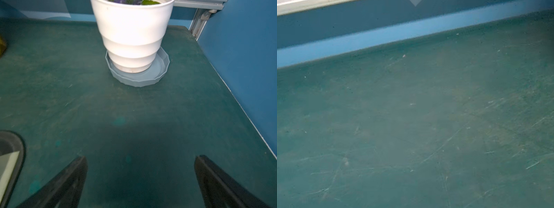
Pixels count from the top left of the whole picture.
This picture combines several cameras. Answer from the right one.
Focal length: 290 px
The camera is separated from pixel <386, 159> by 23 cm.
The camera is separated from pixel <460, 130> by 24 cm.
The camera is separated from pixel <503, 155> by 22 cm.
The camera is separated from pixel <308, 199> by 21 cm.
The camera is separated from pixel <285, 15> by 37 cm.
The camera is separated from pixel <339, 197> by 20 cm.
